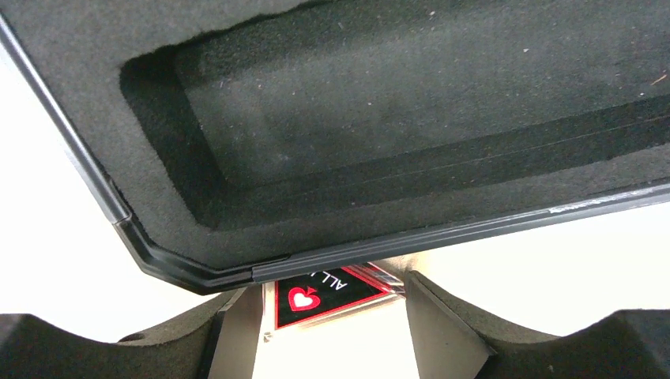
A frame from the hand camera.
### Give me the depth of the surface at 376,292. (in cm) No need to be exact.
15

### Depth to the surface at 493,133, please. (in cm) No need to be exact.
9

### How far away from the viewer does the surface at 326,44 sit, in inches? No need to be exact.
3

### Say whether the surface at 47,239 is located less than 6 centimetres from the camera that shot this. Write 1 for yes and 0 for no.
0

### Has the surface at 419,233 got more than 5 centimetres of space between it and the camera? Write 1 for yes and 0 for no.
1

